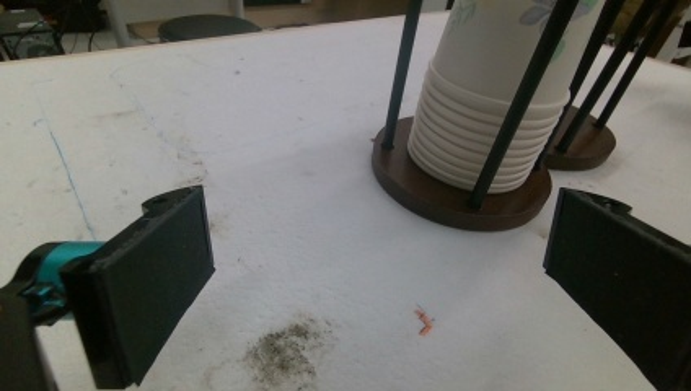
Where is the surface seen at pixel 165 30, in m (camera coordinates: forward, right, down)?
(1.082, -0.556, -0.511)

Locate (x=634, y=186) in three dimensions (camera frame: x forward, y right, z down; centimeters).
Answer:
(23.4, 19.2, -0.6)

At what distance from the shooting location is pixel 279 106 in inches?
10.79

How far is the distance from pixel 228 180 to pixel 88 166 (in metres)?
0.08

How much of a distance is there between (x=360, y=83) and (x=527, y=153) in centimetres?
18.5

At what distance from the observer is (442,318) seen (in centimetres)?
14.2

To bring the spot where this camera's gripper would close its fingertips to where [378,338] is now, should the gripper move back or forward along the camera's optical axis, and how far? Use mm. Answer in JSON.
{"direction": "forward", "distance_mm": 19}

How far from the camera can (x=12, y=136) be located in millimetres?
213

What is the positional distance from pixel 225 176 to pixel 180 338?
9.8 centimetres

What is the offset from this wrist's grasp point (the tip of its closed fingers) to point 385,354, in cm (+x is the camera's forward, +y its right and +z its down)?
(1.4, 0.5, 5.0)

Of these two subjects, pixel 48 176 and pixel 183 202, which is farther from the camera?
pixel 48 176

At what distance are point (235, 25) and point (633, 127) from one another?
1.17 metres

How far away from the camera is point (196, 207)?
0.09m

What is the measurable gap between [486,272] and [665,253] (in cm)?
10.1

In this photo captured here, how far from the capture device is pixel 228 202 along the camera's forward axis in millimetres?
185

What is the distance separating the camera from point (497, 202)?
18.8cm

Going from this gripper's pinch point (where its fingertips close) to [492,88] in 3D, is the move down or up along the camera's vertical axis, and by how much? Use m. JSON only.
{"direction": "up", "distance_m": 0.056}

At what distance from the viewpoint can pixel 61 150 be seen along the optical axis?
0.21 metres

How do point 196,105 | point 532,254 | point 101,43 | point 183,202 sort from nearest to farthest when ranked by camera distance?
point 183,202 < point 532,254 < point 196,105 < point 101,43

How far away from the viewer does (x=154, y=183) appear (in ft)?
0.63

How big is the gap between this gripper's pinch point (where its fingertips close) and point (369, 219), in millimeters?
72

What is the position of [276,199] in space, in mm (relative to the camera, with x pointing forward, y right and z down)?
(190, -37, 2)

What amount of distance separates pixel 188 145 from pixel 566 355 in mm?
224

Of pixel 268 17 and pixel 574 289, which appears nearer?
pixel 574 289

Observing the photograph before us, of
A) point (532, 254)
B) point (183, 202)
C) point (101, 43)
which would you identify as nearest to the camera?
point (183, 202)

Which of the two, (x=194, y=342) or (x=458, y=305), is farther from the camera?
(x=458, y=305)

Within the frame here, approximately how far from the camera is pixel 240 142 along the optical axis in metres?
0.23
